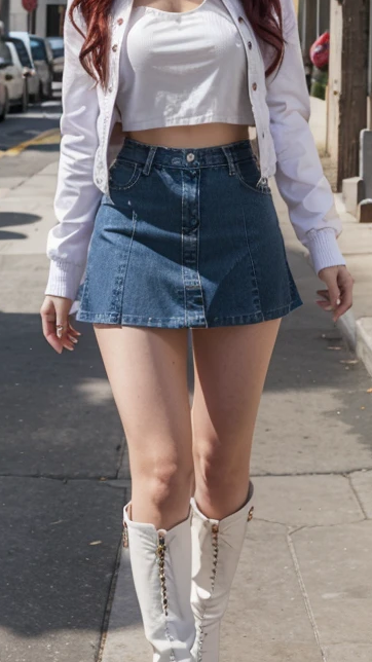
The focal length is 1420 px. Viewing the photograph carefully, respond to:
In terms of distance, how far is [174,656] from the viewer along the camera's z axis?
3019 millimetres

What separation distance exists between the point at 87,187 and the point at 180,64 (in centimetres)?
35

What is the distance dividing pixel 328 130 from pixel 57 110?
1682 centimetres

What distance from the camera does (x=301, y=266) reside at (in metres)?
10.3

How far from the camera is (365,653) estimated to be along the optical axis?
3.81 metres

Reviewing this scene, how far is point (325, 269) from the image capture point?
3.22m

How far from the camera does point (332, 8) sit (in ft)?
50.1

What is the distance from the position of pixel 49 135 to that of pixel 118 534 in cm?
2098

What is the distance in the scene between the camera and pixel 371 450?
588 centimetres

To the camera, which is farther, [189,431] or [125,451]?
[125,451]

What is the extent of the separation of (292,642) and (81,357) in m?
3.94

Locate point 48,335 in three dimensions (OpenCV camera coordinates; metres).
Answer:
(-0.31, 0.01, 3.21)

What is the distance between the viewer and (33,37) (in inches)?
1542

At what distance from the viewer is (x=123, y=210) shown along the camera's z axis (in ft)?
9.87

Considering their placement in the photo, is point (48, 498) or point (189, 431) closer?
point (189, 431)

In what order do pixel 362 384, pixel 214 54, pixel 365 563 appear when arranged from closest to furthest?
1. pixel 214 54
2. pixel 365 563
3. pixel 362 384

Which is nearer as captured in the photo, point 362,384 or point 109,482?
point 109,482

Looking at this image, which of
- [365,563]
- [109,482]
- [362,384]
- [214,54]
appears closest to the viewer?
[214,54]

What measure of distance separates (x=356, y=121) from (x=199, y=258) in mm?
11545

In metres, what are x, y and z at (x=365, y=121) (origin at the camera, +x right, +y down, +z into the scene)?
(1.81, -2.11, 14.28)

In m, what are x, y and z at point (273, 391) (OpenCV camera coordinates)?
(0.43, 0.29, 6.91)

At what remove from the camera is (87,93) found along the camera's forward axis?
10.1 ft

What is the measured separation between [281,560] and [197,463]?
1.43m
